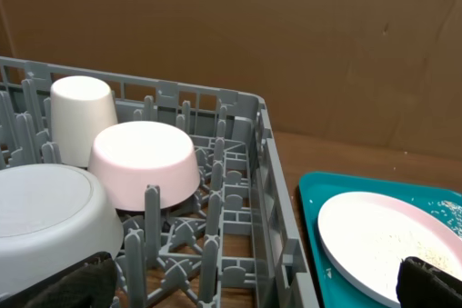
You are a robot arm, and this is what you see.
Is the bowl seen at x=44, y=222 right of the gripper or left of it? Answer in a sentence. Aligning the TCP with the bowl seen at x=44, y=222 requires a shift to the left.
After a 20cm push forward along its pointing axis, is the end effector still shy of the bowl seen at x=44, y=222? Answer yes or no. No.
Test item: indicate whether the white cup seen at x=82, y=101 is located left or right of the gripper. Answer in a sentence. The white cup seen at x=82, y=101 lies to the gripper's left.
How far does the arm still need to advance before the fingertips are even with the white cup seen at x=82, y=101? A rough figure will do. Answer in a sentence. The fingertips would come level with the white cup seen at x=82, y=101 after a forward move of 23cm.
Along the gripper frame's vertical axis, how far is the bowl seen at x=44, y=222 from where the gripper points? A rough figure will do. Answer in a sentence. The up/down offset of the bowl seen at x=44, y=222 from the tool axis, in the gripper's own frame, is 5cm down.
